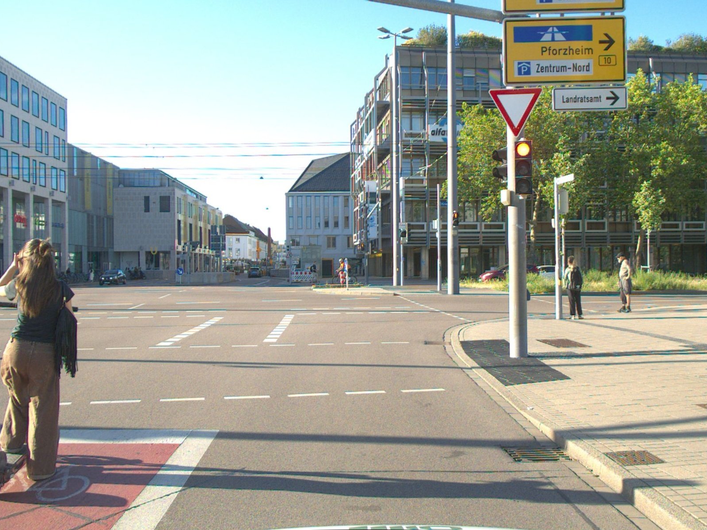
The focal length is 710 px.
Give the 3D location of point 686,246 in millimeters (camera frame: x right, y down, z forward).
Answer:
(35889, -1938, 76086)

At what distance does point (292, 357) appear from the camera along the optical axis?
11.2m

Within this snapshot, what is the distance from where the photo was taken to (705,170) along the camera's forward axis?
191 ft

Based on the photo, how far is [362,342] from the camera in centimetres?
1328

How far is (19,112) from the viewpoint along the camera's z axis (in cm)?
7346

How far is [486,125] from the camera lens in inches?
2192

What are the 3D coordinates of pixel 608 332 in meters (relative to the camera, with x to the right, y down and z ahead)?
(5.18, 1.30, 14.39)

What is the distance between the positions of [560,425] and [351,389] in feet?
9.10

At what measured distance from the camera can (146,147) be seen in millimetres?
33435

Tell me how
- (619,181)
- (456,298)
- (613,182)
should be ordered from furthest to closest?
(613,182) > (619,181) > (456,298)

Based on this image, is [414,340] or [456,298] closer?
[414,340]

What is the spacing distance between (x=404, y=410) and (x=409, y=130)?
201ft

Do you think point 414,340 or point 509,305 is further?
point 509,305

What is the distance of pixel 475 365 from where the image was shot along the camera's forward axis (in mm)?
10650

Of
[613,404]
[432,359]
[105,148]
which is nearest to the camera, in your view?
[613,404]

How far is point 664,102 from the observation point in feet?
188

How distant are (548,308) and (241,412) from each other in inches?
668

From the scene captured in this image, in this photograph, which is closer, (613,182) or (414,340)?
(414,340)

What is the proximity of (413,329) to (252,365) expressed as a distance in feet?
20.1

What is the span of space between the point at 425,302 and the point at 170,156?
1768 cm

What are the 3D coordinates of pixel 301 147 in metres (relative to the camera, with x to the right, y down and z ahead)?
(-2.50, -5.38, 34.26)

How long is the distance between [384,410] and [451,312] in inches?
550

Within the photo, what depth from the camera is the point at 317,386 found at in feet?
28.6
